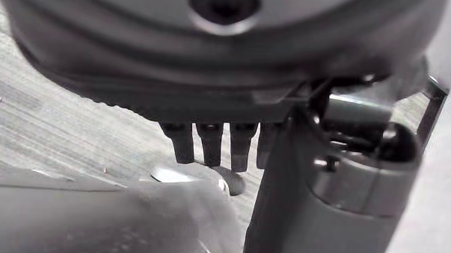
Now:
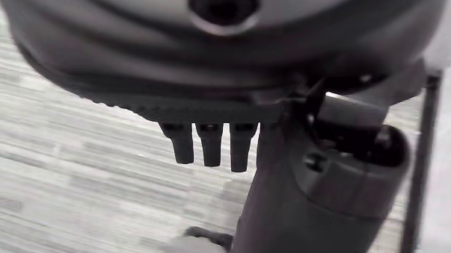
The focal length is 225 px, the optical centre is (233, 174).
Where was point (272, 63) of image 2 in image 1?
on the gripper
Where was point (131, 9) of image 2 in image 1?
on the gripper
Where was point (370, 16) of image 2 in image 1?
on the gripper
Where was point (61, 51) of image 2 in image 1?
on the gripper
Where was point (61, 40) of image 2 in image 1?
on the gripper
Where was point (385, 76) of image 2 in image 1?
on the gripper
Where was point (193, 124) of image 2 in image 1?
on the gripper
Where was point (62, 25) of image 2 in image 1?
on the gripper
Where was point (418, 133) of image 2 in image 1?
hidden
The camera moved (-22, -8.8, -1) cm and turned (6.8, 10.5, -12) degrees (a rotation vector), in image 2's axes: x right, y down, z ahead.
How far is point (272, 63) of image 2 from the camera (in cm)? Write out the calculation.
In image 1: it moves with the camera, so can't triangulate
Estimated depth ≈ 4.9 cm
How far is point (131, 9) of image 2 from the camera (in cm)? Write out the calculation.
In image 1: it moves with the camera, so can't triangulate
Estimated depth ≈ 3.9 cm
